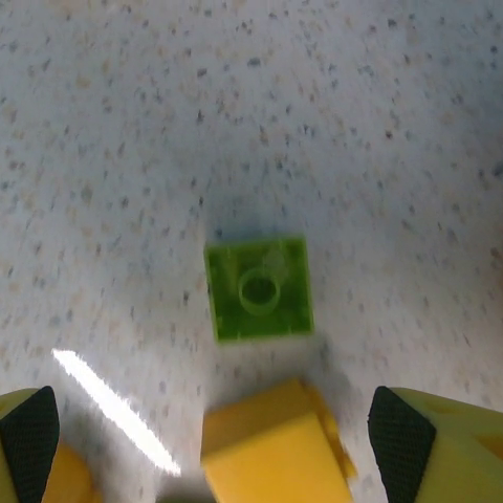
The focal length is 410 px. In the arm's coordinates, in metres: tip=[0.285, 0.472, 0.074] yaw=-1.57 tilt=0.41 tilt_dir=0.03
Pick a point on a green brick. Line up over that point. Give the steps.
Green brick: at (258, 278)
Where the gripper would land: (214, 341)
Error right in the picture: about 0.014 m
Error up in the picture: about 0.026 m
Picture right, in the arm's axes = (cos(yaw), sin(yaw)) = (cos(-1.57), sin(-1.57)) = (0.001, -1.000)
Picture up, in the arm's axes = (-sin(yaw), cos(yaw)) = (1.000, 0.001)
Move = error right * picture right + error up * picture up = 0.014 * (0.001, -1.000) + 0.026 * (1.000, 0.001) = (0.026, -0.014) m
New position = tip + move = (0.285, 0.472) + (0.026, -0.014) = (0.311, 0.458) m
Length of the move = sqrt(0.026^2 + (-0.014)^2) = 0.030 m
Lined up already (within 0.02 m)? 0.030 >= 0.02, so no
